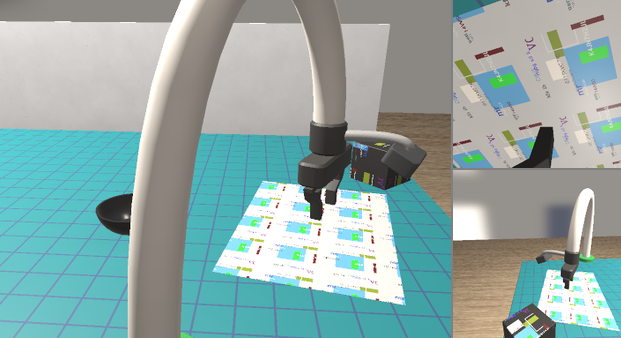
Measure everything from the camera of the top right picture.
Depth check: which is nearer the camera, the spot at pixel column 458, row 15 or the spot at pixel column 460, row 166?
1. the spot at pixel column 458, row 15
2. the spot at pixel column 460, row 166
Answer: 1
Pick the farther one: the spot at pixel column 457, row 148 or the spot at pixel column 463, row 1.
1. the spot at pixel column 457, row 148
2. the spot at pixel column 463, row 1
Answer: 1
distance camera the spot at pixel column 616, row 3
1. 18 centimetres
2. 8 centimetres
3. 2 centimetres
4. 4 centimetres
Answer: 2
How far does the camera sit from the spot at pixel column 486, row 28?
1. 16 centimetres
2. 24 centimetres
3. 11 centimetres
4. 8 centimetres
Answer: 3
Distance of the spot at pixel column 572, row 87 from the lens?
1. 25 centimetres
2. 12 centimetres
Answer: 2
Distance from the spot at pixel column 572, row 87 to the spot at pixel column 486, row 28?
1. 7 centimetres
2. 2 centimetres
3. 3 centimetres
Answer: 1
